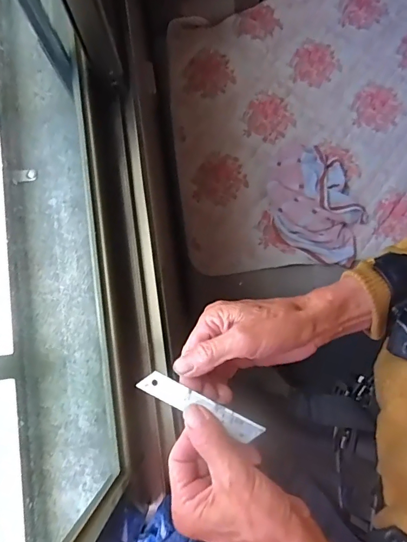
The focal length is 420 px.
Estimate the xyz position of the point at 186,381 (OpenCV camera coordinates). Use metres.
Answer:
(-0.014, 0.088, 0.330)

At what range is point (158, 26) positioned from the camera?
3.771 ft

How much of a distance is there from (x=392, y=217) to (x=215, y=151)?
1.537 feet

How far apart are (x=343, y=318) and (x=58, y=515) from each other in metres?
0.44

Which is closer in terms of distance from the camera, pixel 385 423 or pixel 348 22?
pixel 385 423

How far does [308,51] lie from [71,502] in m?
1.15

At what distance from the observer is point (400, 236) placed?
102.7cm

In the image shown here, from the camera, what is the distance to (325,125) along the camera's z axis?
1.09 m

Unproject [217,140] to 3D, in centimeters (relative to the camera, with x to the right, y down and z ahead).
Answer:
(3.6, -32.5, 103.5)

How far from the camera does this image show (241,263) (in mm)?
1009

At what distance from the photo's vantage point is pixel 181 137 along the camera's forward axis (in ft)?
3.51

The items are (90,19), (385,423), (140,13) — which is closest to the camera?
(385,423)

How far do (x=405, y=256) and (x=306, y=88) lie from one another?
85.1 centimetres

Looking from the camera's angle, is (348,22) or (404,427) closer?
(404,427)

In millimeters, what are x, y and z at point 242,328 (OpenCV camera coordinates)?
(30, 44, 323)

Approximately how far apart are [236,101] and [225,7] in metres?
0.31

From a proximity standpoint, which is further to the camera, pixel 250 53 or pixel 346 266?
pixel 250 53

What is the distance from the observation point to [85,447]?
1.741 feet

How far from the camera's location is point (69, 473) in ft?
1.74

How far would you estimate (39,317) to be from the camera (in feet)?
1.85

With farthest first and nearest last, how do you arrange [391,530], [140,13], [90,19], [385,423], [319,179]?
1. [140,13]
2. [319,179]
3. [90,19]
4. [385,423]
5. [391,530]

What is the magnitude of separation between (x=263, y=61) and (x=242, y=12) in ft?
0.52

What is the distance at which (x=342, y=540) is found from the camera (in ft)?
1.26
